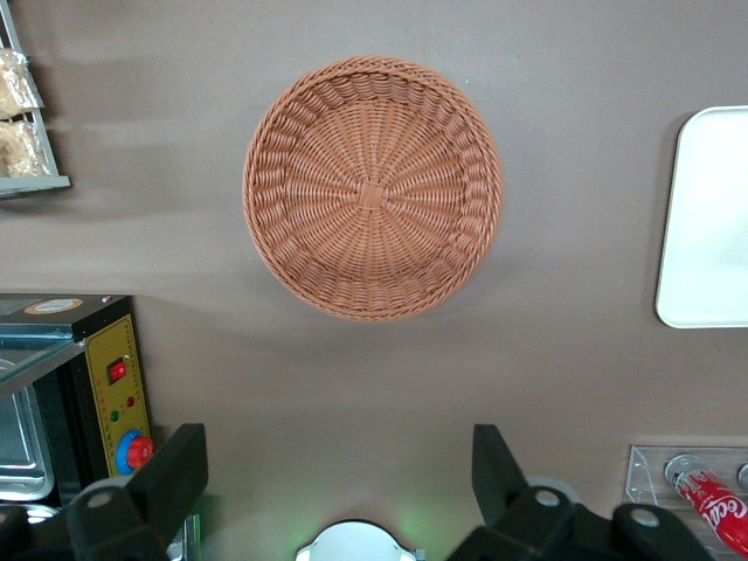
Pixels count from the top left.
In the camera picture, the vertical way to aim at the basket near (373, 187) is up.
In the left-right direction, the basket near (373, 187) is displaced from the claw by 1.0 cm right.
The axial distance from the jaws to the basket near (373, 187) is 40.9 cm.
